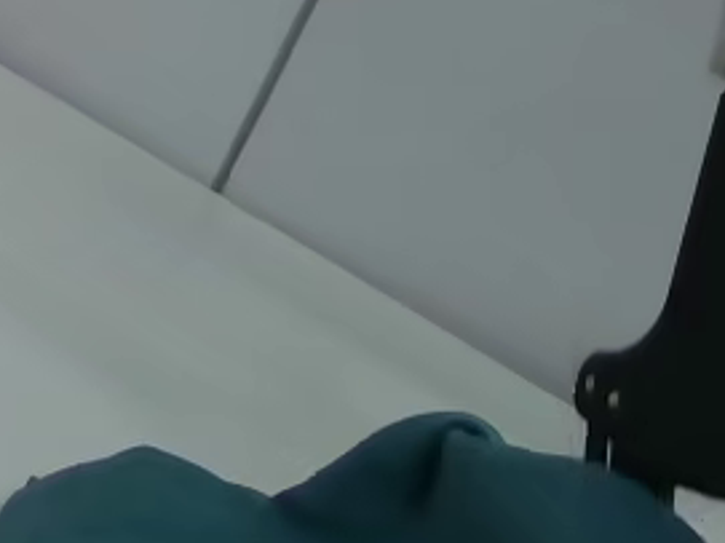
pixel 100,220 z distance from camera	735 mm.
depth at pixel 25,268	643 mm.
pixel 710,292 vs pixel 466,343 closest	Pixel 710,292.
depth to pixel 432,20	818 mm.
camera depth of pixel 541,100	813 mm.
distance between pixel 466,343 and pixel 710,292	435 mm.
pixel 541,100 / pixel 100,220 distance	228 mm.
